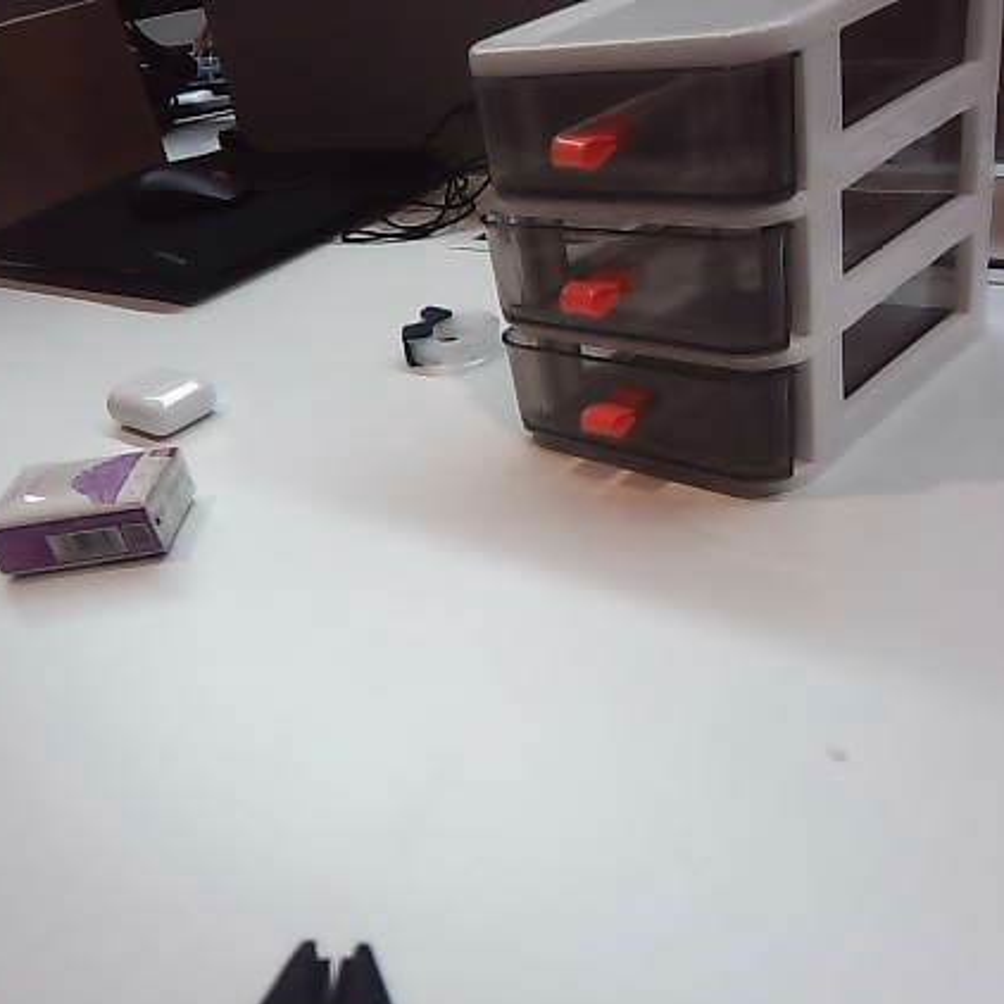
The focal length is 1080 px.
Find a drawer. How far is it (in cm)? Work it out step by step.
Position in the image: (736, 227)
Endpoints: (635, 335), (639, 228)
Span in the image = sqrt((639 - 635)^2 + (335 - 228)^2) = 107 px
Real span: about 3.8 cm
Distance = focal length * real span / span in the image = 1080 * 3.8 / 107 = 38.4 cm
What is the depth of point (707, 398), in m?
0.395
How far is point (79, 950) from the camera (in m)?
0.289
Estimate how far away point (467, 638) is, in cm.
37.0
